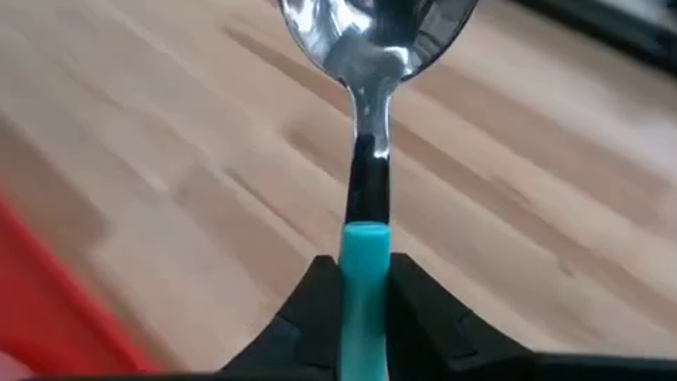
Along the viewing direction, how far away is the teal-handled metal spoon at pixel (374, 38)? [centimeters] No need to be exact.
11 cm
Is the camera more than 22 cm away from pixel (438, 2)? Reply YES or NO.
NO
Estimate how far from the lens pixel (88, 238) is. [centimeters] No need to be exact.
35 cm
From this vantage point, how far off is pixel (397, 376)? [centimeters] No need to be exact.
8 cm
